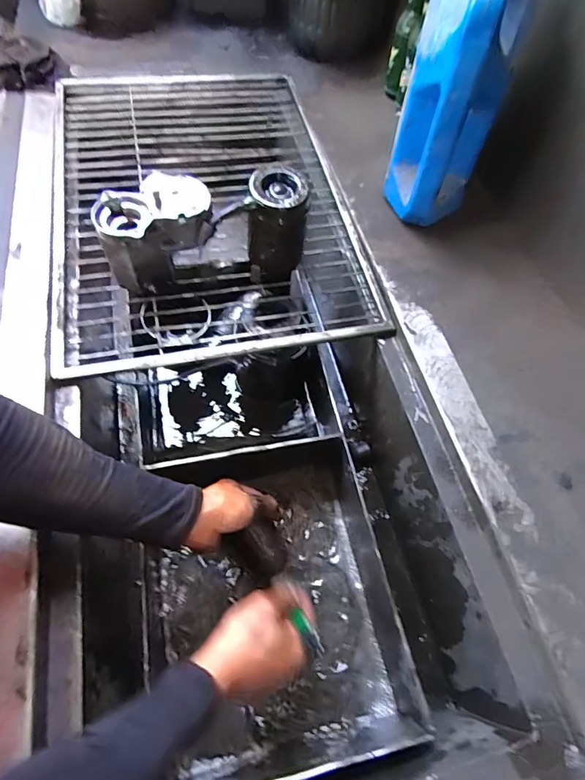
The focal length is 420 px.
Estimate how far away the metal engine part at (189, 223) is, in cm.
54.4
